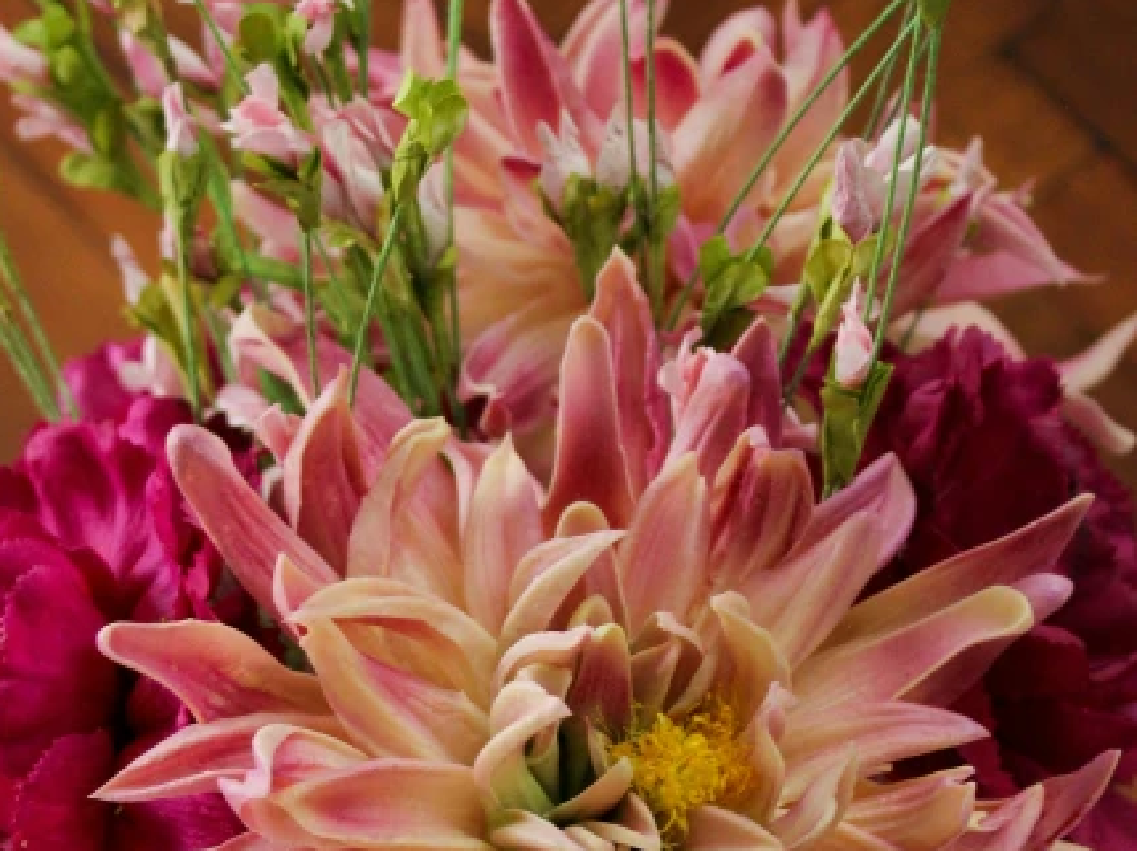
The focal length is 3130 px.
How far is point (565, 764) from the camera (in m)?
0.382
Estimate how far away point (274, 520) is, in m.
0.368
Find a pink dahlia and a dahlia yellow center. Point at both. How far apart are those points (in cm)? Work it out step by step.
Pink dahlia: at (695, 155), depth ≈ 43.3 cm
Dahlia yellow center: at (687, 764), depth ≈ 37.2 cm
Offset in the image plane ≈ 8.7 cm
Depth offset = 43.3 - 37.2 = 6.1 cm
Distance = √(offset in the image plane² + depth offset²) = √(8.7² + 6.1²) = 10.6 cm
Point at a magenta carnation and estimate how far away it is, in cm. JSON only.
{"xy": [11, 711], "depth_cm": 38.2}
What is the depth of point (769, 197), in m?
0.440
